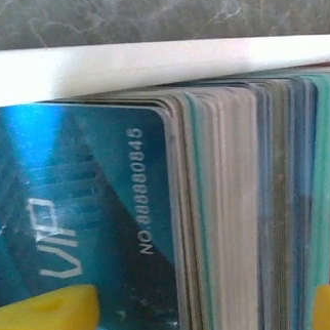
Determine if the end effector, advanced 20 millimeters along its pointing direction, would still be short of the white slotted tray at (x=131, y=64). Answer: No.
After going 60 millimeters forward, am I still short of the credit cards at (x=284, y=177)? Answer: No.
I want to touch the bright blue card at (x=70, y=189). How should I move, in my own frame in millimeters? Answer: 29 to the left, 29 up, 4 forward
